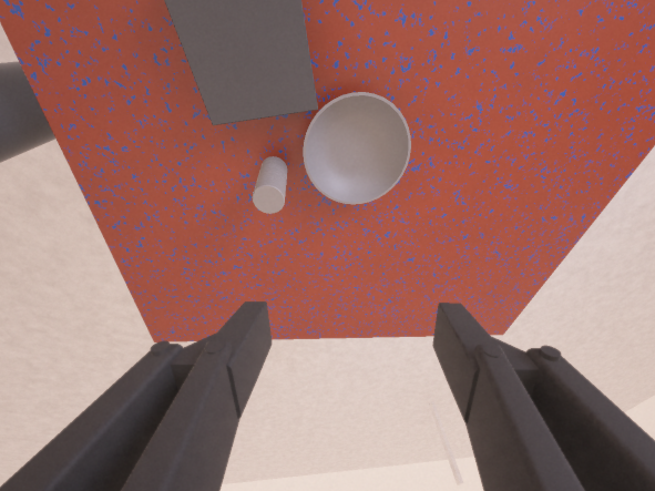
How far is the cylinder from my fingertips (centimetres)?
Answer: 21.3
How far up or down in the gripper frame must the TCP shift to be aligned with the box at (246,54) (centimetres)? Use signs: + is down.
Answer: -14.1
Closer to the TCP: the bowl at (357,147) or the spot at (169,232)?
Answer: bowl
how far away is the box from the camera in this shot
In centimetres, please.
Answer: 25.1
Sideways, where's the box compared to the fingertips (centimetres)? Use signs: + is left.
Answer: 9.7
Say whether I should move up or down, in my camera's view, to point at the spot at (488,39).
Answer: up
